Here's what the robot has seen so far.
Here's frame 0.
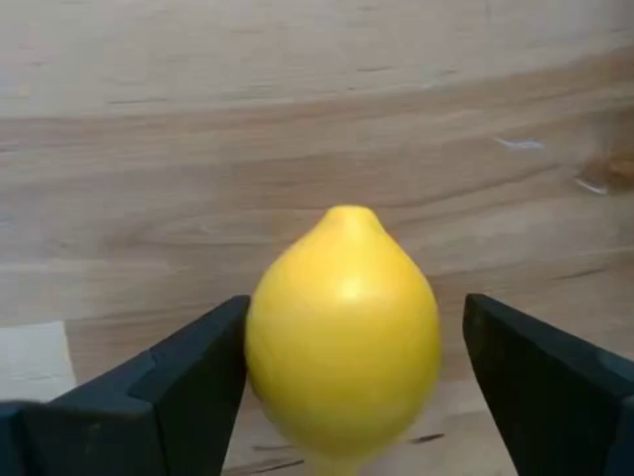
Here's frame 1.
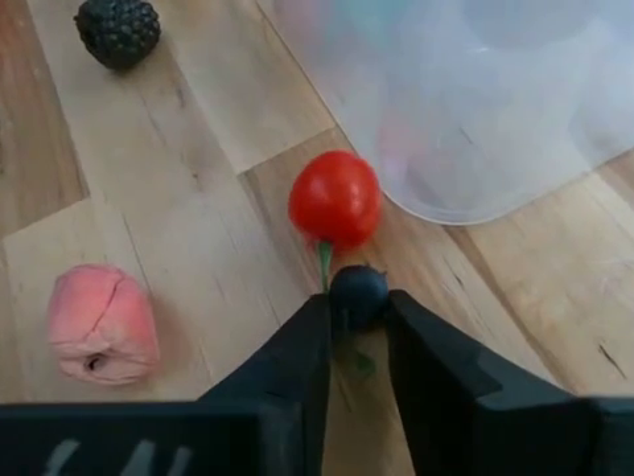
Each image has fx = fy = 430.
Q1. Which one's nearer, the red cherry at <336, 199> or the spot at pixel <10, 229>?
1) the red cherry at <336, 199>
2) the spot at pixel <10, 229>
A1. 1)

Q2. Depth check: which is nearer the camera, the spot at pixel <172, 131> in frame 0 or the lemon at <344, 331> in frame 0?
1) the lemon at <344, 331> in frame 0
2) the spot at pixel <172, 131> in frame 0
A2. 1)

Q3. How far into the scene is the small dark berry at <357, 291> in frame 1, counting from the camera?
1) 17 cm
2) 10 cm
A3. 2)

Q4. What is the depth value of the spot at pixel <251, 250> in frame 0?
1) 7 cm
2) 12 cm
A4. 2)

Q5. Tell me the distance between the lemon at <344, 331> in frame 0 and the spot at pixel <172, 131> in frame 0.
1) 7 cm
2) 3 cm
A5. 1)

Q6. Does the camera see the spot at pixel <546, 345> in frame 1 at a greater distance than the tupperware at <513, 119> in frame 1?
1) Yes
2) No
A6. 2)

